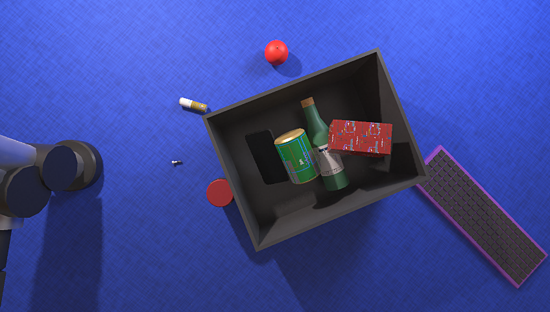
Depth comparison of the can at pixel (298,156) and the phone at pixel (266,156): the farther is the phone.
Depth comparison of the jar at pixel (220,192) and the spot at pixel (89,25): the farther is the spot at pixel (89,25).
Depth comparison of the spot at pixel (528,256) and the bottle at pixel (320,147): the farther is the spot at pixel (528,256).
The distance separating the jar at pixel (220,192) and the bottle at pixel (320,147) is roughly 25.5 centimeters.
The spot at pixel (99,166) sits 67.8 centimeters from the camera.
